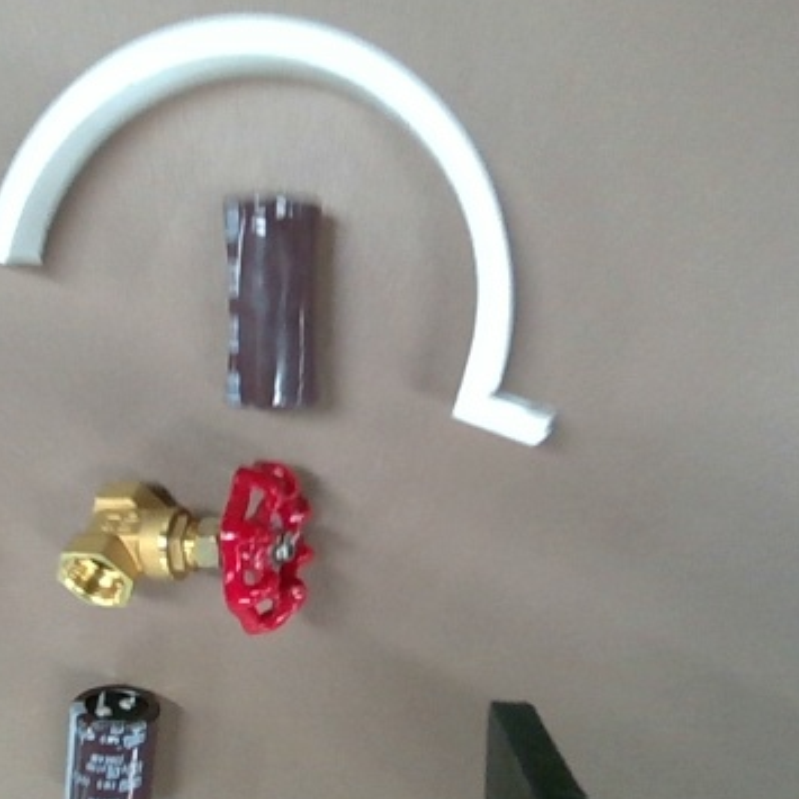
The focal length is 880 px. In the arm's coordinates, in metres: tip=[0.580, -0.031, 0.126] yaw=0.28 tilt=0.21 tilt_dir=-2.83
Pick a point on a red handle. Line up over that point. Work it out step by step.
Red handle: at (235, 548)
Where the gripper would land: (335, 569)
Gap right in the image ≈ -0.020 m
Gap up in the image ≈ 0.019 m
Image right, in the arm's axes = (cos(yaw), sin(yaw)) = (cos(0.28), sin(0.28)) = (0.961, 0.276)
Image up, in the arm's axes = (-sin(yaw), cos(yaw)) = (-0.276, 0.961)
Move = gap right · image right + gap up · image up = -0.020 · (0.961, 0.276) + 0.019 · (-0.276, 0.961) = (-0.024, 0.013) m
New position = tip + move = (0.580, -0.031) + (-0.024, 0.013) = (0.556, -0.018) m
Distance to move = √((-0.024)² + 0.013²) = 0.027 m
Already lined up (within 0.02 m)? 0.027 ≥ 0.02, so no
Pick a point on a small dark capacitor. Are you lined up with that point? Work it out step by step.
Small dark capacitor: at (113, 768)
Where the gripper would land: (335, 569)
Gap right in the image ≈ -0.071 m
Gap up in the image ≈ -0.064 m
Image right, in the arm's axes = (cos(yaw), sin(yaw)) = (cos(0.28), sin(0.28)) = (0.961, 0.276)
Image up, in the arm's axes = (-sin(yaw), cos(yaw)) = (-0.276, 0.961)
Move = gap right · image right + gap up · image up = -0.071 · (0.961, 0.276) + (-0.064) · (-0.276, 0.961) = (-0.051, -0.081) m
New position = tip + move = (0.580, -0.031) + (-0.051, -0.081) = (0.529, -0.112) m
Distance to move = √((-0.051)² + (-0.081)²) = 0.096 m
Lined up (within 0.02 m)? 0.096 ≥ 0.02, so no
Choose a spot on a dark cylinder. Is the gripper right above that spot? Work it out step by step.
Dark cylinder: at (273, 304)
Where the gripper would land: (335, 569)
Gap right in the image ≈ -0.012 m
Gap up in the image ≈ 0.087 m
Image right, in the arm's axes = (cos(yaw), sin(yaw)) = (cos(0.28), sin(0.28)) = (0.961, 0.276)
Image up, in the arm's axes = (-sin(yaw), cos(yaw)) = (-0.276, 0.961)
Move = gap right · image right + gap up · image up = -0.012 · (0.961, 0.276) + 0.087 · (-0.276, 0.961) = (-0.036, 0.080) m
New position = tip + move = (0.580, -0.031) + (-0.036, 0.080) = (0.544, 0.049) m
Distance to move = √((-0.036)² + 0.080²) = 0.088 m
Lined up (within 0.02 m)? 0.088 ≥ 0.02, so no
